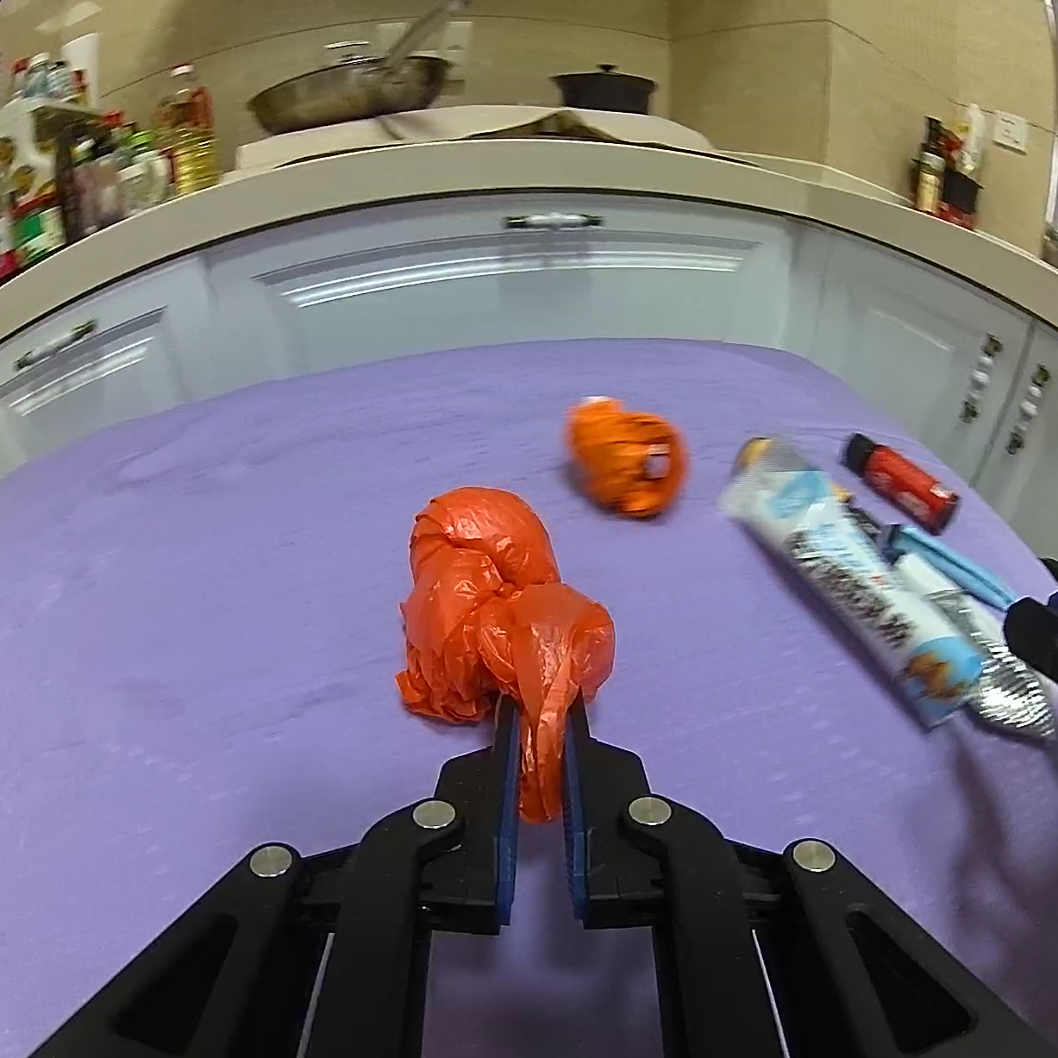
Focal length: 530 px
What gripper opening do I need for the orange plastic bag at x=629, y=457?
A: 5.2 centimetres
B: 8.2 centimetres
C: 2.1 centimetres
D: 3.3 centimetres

A

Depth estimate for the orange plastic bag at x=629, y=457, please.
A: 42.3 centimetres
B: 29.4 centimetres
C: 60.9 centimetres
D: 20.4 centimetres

D

